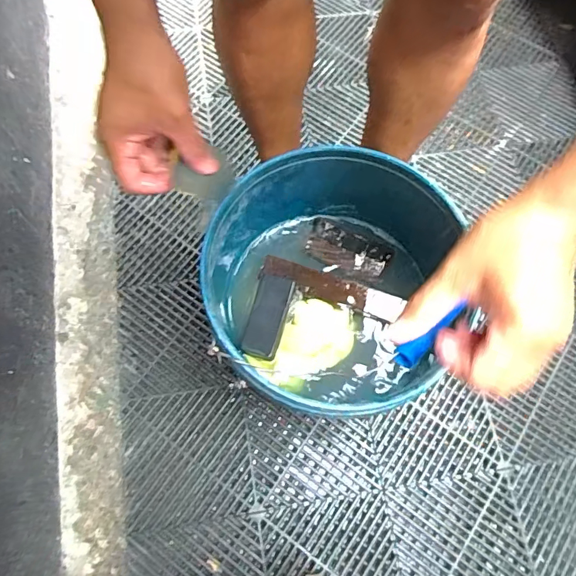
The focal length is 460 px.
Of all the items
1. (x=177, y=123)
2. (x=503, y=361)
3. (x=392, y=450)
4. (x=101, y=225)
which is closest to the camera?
(x=503, y=361)

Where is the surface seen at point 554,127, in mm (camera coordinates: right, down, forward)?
(555, -334, 962)

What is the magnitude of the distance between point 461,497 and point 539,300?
0.565 m

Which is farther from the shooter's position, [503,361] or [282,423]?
[282,423]

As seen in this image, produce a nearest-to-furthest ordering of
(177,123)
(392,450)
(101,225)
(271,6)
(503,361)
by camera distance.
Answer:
(503,361)
(177,123)
(271,6)
(392,450)
(101,225)

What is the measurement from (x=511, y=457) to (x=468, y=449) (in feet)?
0.230

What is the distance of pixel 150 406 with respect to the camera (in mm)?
769

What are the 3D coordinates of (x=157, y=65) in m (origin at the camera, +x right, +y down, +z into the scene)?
(-0.104, -0.178, 0.369)

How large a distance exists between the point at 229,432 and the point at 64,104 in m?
0.777

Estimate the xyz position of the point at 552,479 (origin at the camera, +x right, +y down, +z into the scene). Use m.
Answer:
(0.427, 0.310, 0.747)

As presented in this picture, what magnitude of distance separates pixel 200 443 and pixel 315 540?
0.233 m

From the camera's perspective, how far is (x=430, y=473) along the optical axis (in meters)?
0.742

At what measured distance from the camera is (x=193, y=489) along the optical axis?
735 mm

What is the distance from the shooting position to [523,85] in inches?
39.71

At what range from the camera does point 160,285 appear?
0.835m

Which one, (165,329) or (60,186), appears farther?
(60,186)

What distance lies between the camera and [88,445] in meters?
0.763

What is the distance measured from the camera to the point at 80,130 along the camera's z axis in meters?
1.001

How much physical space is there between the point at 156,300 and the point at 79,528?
0.383 m

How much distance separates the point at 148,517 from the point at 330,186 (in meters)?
0.584

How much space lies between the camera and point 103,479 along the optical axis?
2.466 ft

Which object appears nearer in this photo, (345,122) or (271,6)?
(271,6)

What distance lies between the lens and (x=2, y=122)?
73.8cm
